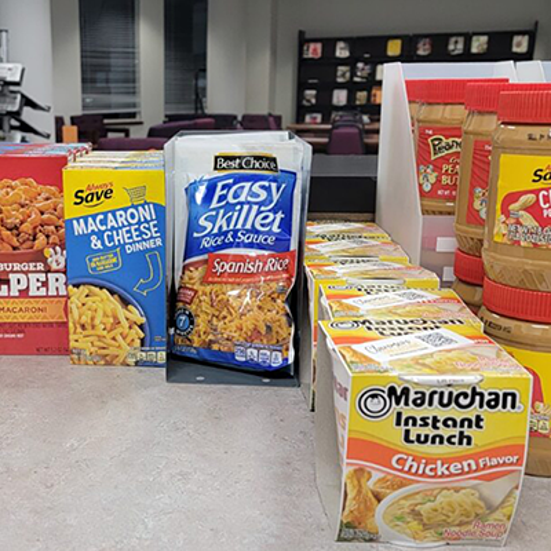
What's the extra depth of the hamburger helper box @ (4, 248) beyond pixel (375, 441) in centimeters? Just the number.
31.2
What's the extra depth of the always save macaroni and cheese box @ (117, 261) beyond pixel (298, 470) in centimeters? Just the number.
17.4
What's the extra depth of the best choice easy skillet pouch @ (237, 248) beyond pixel (407, 434) in centimeters? Just the number.
24.9
What depth would a depth sensor at the camera report for pixel (247, 197) in centimeters? Just the number.
91.5
Give an estimate of the distance between the always save macaroni and cheese box @ (117, 261) and the best choice easy skillet pouch @ (237, 248). Answer in centimeters. Just the number.
10.7
Estimate the distance that separates the hamburger helper box @ (4, 248) and pixel (247, 197). Answer in centimeters. Just the number.
22.8
How far does pixel (407, 434) sit from pixel (298, 470) in centimeters? Just the number.
12.5
